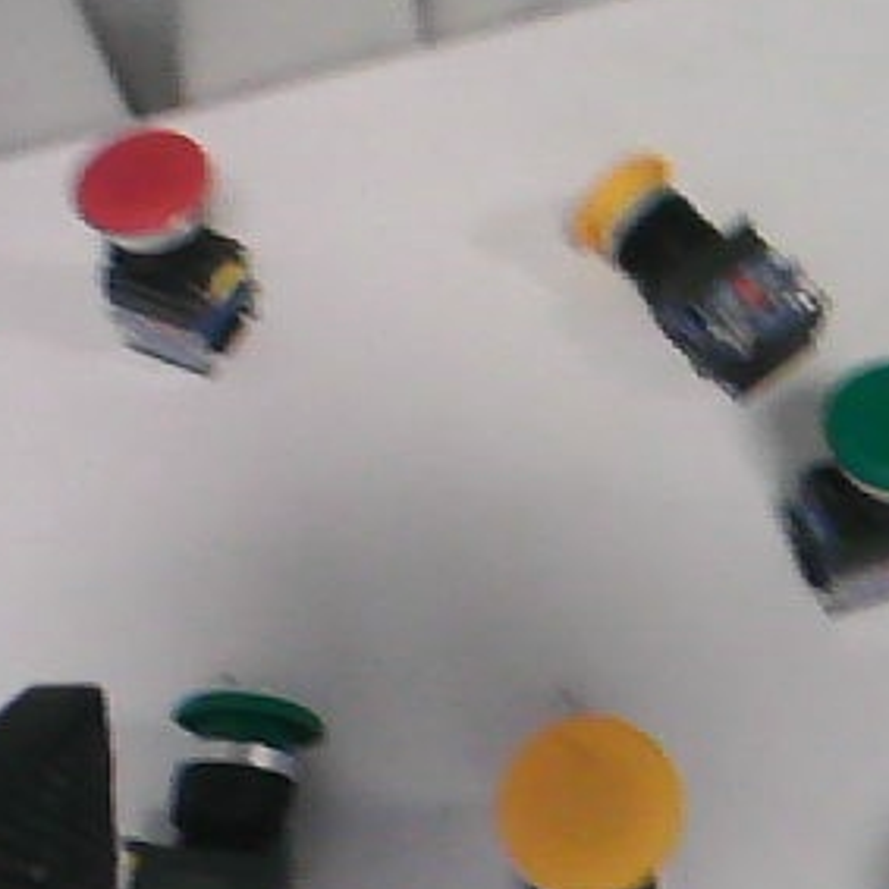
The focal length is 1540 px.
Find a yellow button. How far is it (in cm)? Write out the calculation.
Pixel: (585, 808)
Edges: (497, 810), (683, 810)
Span in pixels = 683 - 497 = 186 px
Actual span ≈ 3.7 cm
Distance = focal length · actual span / span in pixels = 1540 · 3.7 / 186 = 30.6 cm
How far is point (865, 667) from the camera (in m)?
0.410
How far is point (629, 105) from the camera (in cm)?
53.2
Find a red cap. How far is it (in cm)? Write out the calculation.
Pixel: (146, 180)
Edges: (76, 183), (208, 183)
Span in pixels = 208 - 76 = 132 px
Actual span ≈ 3.6 cm
Distance = focal length · actual span / span in pixels = 1540 · 3.6 / 132 = 42.0 cm
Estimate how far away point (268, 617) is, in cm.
42.7
